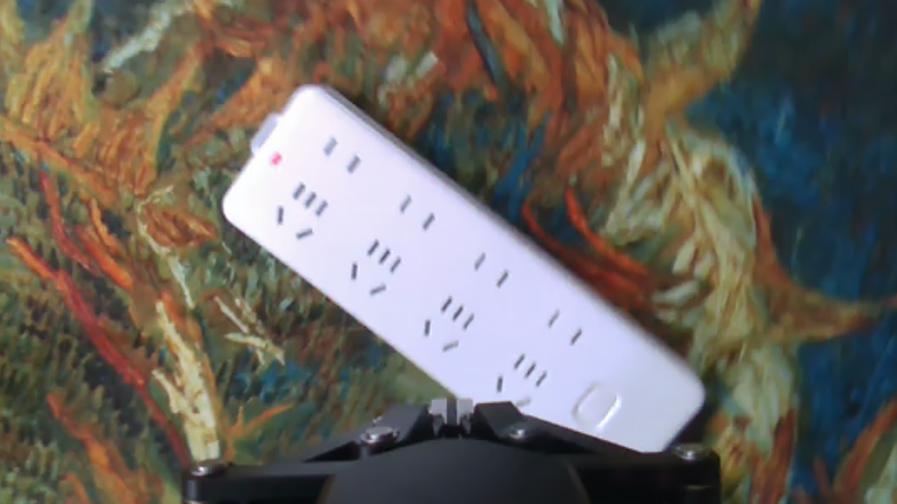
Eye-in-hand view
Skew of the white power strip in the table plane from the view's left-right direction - 37 deg
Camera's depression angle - 76 deg
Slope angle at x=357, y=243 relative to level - 0 deg
